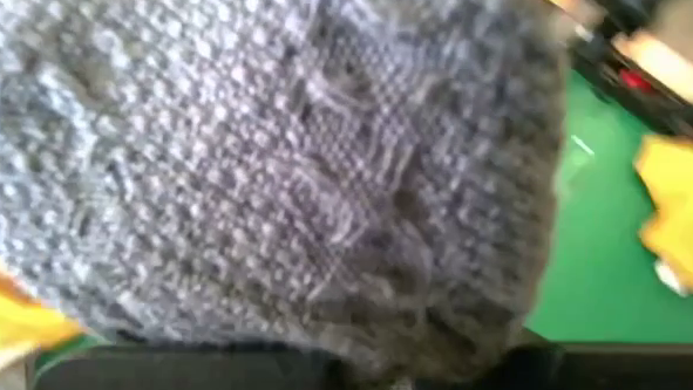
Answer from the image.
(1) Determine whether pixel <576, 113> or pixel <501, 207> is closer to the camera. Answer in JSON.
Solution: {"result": "pixel <501, 207>"}
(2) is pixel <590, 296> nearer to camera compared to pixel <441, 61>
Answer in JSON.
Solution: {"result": false}
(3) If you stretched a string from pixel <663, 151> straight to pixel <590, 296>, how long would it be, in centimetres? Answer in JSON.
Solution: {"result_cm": 26.8}
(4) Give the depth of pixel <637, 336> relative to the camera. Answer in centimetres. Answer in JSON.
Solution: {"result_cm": 46.9}
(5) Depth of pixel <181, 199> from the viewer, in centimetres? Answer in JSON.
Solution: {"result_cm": 6.4}
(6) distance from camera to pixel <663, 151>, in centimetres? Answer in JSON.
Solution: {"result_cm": 56.5}
